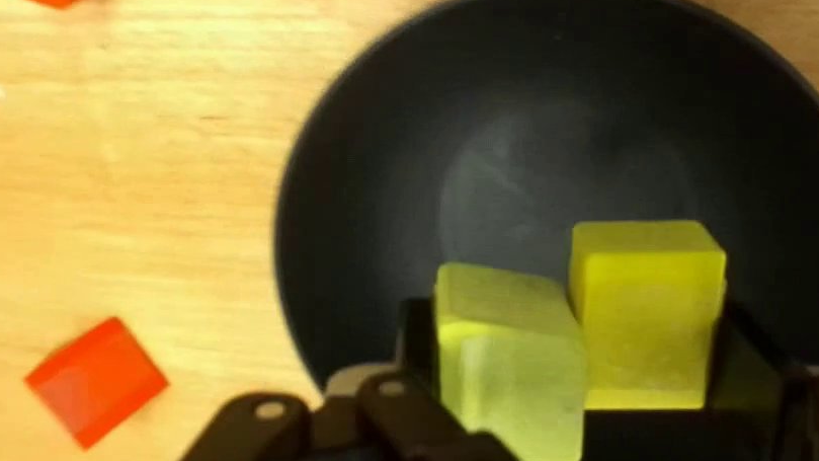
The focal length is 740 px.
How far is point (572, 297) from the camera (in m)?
0.160
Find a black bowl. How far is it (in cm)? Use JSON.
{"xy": [563, 102], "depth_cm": 24.9}
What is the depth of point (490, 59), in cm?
23.1
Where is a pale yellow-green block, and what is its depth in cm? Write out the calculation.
Location: (513, 361)
Opposite edges: (439, 364), (586, 364)
Size in pixels = 586 - 439 = 147 px
Actual size ≈ 2.9 cm
Depth = focal length × actual size / size in pixels = 740 × 2.9 / 147 = 14.6 cm
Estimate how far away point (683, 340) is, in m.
0.152
